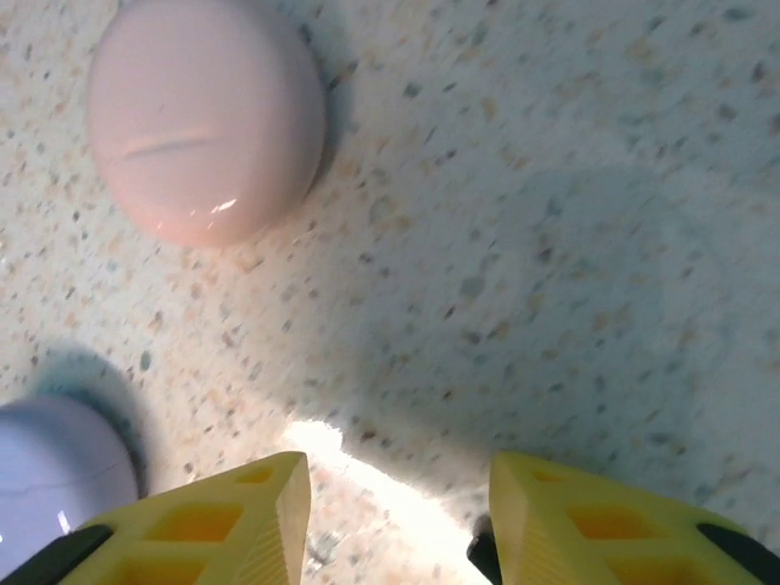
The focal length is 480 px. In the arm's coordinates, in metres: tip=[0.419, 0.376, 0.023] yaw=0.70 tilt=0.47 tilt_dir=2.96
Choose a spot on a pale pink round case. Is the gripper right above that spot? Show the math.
Pale pink round case: at (207, 102)
Spot straight below the gripper: (410, 457)
Gap right in the picture: about -0.030 m
Gap up in the picture: about 0.070 m
Picture right, in the arm's axes = (cos(yaw), sin(yaw)) = (cos(0.70), sin(0.70)) = (0.765, 0.644)
Picture up, in the arm's axes = (-sin(yaw), cos(yaw)) = (-0.644, 0.765)
Move = gap right * picture right + gap up * picture up = -0.030 * (0.765, 0.644) + 0.070 * (-0.644, 0.765) = (-0.068, 0.034) m
Goal = tip + move = (0.419, 0.376) + (-0.068, 0.034) = (0.351, 0.410) m
Length of the move = sqrt((-0.068)^2 + 0.034^2) = 0.076 m
Lined up (within 0.02 m)? 0.076 >= 0.02, so no
